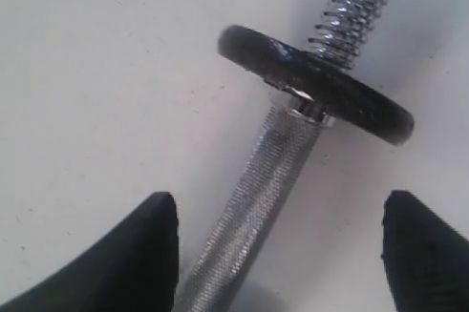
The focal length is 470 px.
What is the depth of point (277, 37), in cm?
25.7
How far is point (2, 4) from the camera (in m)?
0.305
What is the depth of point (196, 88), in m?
0.264
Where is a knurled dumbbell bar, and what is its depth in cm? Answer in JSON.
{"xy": [242, 226], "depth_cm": 19.2}
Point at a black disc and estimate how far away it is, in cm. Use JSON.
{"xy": [351, 96], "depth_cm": 16.1}
